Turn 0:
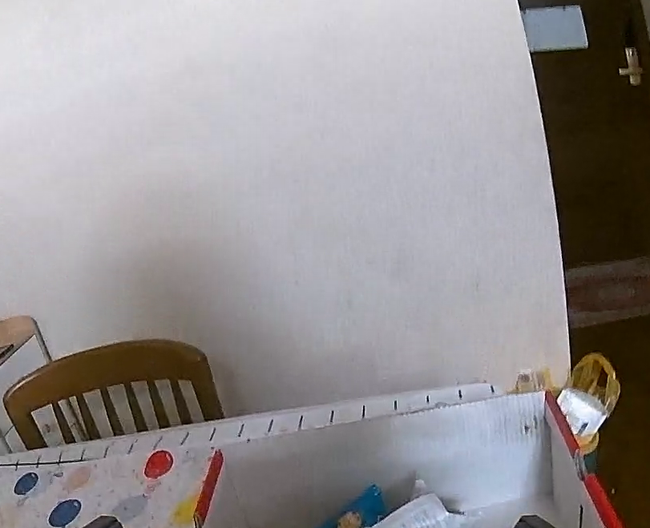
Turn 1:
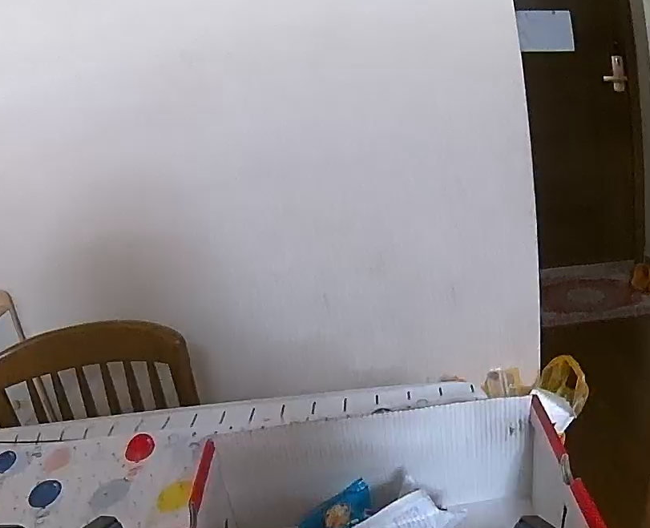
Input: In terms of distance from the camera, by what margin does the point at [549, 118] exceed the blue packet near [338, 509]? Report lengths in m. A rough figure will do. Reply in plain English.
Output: Depth difference is 2.3 m.
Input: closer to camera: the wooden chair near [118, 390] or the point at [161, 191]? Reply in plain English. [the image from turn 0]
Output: The closer one is the wooden chair near [118, 390].
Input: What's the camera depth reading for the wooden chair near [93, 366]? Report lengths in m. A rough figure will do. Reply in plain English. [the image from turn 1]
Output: 1.1 m or so.
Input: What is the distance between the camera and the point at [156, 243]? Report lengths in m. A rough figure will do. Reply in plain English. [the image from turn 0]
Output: I'd say 1.3 m.
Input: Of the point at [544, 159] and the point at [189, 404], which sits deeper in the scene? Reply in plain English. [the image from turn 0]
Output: I'd go with the point at [544, 159].
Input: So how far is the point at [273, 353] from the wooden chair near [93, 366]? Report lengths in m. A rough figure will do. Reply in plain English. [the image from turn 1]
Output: It comes to 0.5 m.
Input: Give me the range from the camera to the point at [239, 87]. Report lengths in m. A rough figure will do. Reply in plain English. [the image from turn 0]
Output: About 1.2 m from the camera.
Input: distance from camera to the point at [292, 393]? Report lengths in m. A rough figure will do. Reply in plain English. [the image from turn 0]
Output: The depth is 1.4 m.
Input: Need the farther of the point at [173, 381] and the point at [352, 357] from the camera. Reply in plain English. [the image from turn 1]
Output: The point at [352, 357].
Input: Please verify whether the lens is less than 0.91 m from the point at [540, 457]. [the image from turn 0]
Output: Yes
